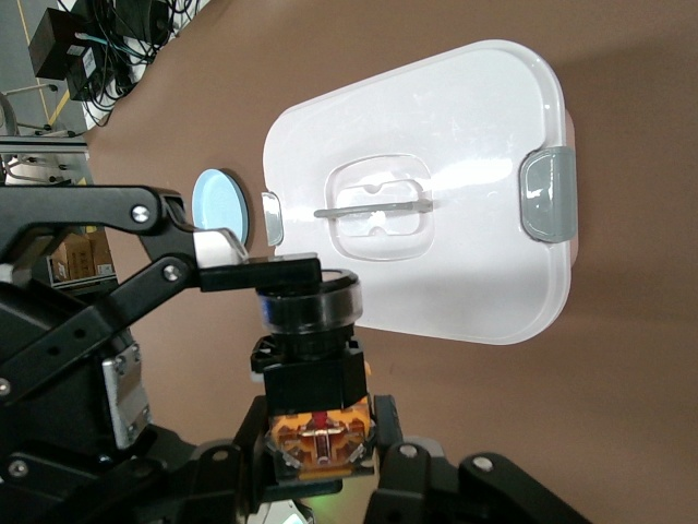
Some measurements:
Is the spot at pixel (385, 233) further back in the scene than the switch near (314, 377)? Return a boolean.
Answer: true
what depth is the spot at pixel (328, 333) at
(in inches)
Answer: 5 inches
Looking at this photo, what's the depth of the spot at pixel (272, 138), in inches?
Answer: 19 inches
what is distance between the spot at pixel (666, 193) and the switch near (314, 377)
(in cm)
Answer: 39 centimeters
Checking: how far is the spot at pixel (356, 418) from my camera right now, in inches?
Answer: 5 inches
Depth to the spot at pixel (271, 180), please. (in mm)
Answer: 486 millimeters
